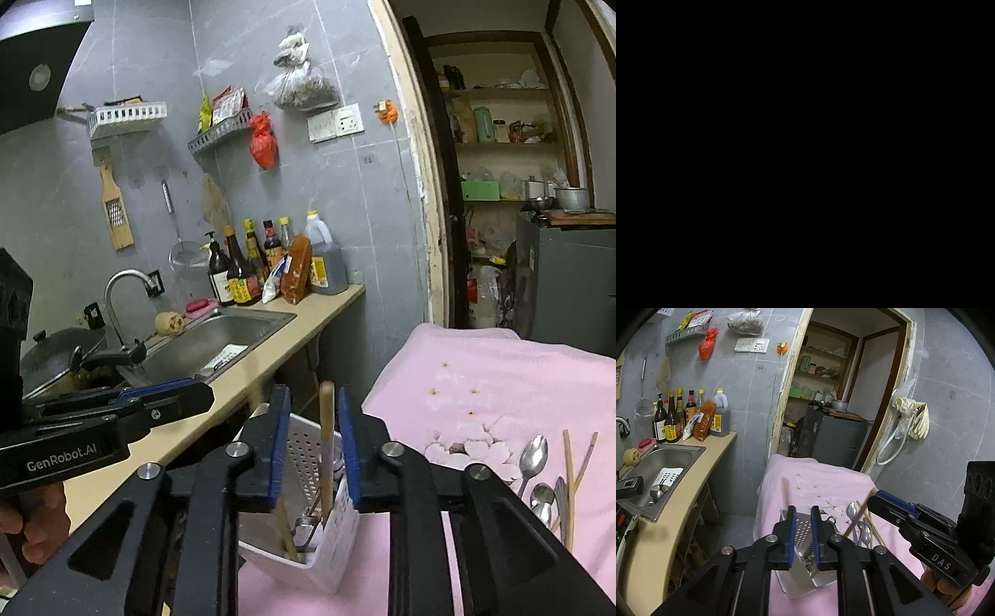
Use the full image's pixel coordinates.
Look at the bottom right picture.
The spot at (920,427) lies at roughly 59.8 centimeters from the camera.
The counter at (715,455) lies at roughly 51.5 centimeters from the camera.
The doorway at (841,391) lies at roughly 172.6 centimeters from the camera.
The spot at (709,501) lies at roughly 85.0 centimeters from the camera.
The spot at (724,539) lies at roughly 91.4 centimeters from the camera.
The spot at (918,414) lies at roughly 61.5 centimeters from the camera.
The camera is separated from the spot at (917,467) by 69.8 centimeters.
